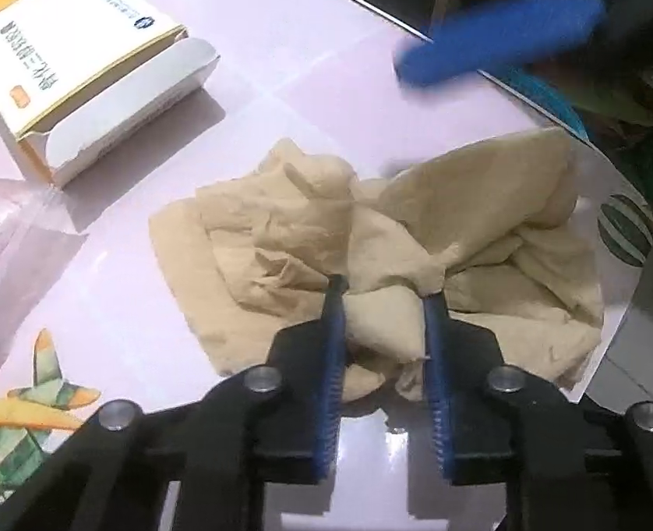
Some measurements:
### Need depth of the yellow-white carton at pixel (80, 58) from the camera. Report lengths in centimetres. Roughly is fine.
16

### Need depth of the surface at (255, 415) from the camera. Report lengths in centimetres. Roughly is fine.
8

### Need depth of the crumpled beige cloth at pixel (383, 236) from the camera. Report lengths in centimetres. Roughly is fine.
12

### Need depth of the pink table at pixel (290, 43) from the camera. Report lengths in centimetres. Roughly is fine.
21

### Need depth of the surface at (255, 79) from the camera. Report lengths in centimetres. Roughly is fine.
20

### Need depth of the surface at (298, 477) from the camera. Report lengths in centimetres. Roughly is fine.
7

